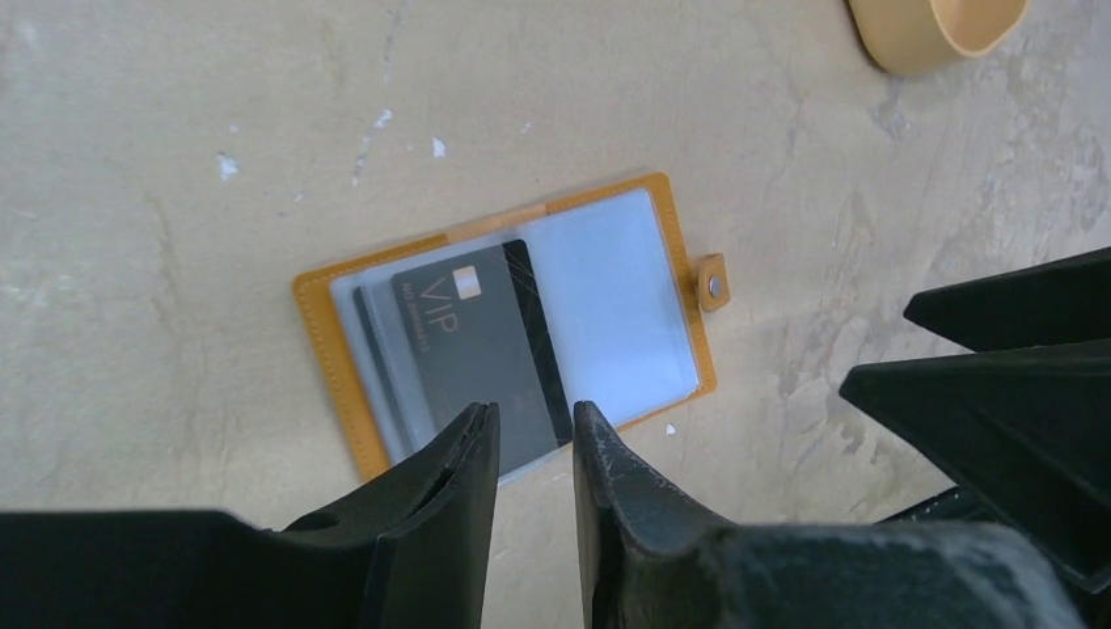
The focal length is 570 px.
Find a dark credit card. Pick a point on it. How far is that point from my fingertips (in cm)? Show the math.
Where the fingertips would meet: pixel (534, 415), depth ≈ 14.8 cm
Dark credit card: pixel (468, 298), depth ≈ 20.5 cm
Ahead = object depth - fingertip depth = 20.5 - 14.8 = 5.7 cm
Right of the fingertips ≈ -2.7 cm
Down from the fingertips ≈ -3.3 cm
Straight-line distance = sqrt(ahead^2 + right^2 + down^2) = sqrt(5.7^2 + (-2.7)^2 + (-3.3)^2) = 7.1 cm
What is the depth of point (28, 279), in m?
0.162
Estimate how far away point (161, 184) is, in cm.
17.4
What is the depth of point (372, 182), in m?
0.202
